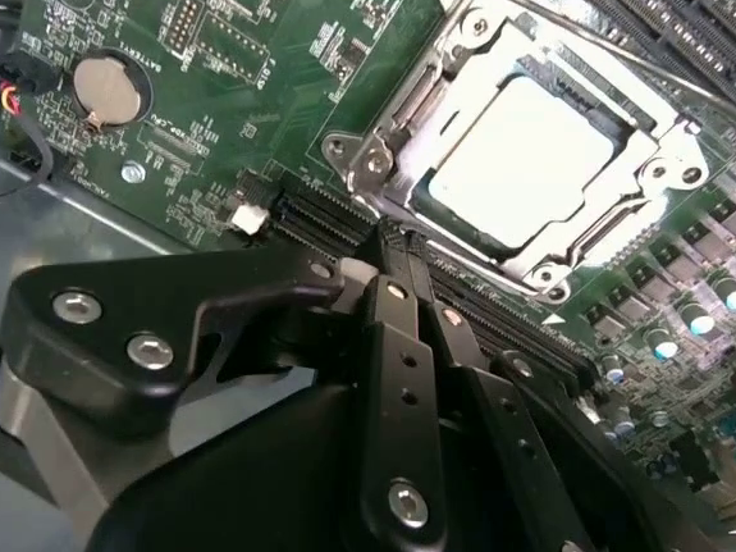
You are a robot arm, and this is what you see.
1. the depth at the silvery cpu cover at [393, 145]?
6.0 in
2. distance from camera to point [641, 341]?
7.6 in
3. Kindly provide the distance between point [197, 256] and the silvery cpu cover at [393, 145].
3.2 in
